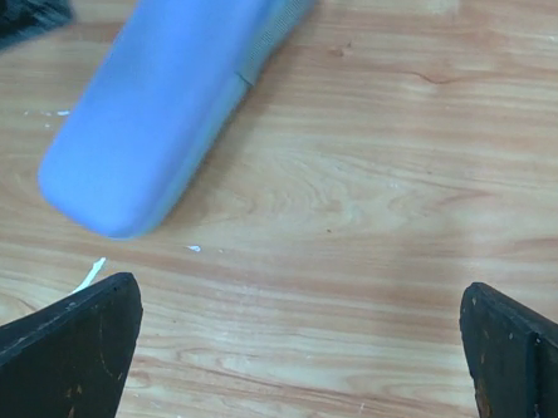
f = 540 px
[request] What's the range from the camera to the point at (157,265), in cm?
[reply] In camera coordinates, the point at (157,265) has a depth of 32.6 cm.
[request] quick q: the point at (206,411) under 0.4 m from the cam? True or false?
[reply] true
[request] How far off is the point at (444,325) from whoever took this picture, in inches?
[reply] The point at (444,325) sits 11.1 in from the camera.
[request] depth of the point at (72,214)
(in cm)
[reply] From the viewpoint of this photo, the point at (72,214) is 29.1 cm away.
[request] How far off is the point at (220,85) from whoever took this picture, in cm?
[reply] The z-distance from the camera to the point at (220,85) is 28.3 cm.
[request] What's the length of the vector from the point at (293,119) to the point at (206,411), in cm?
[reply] Measured point to point, the point at (293,119) and the point at (206,411) are 17.5 cm apart.
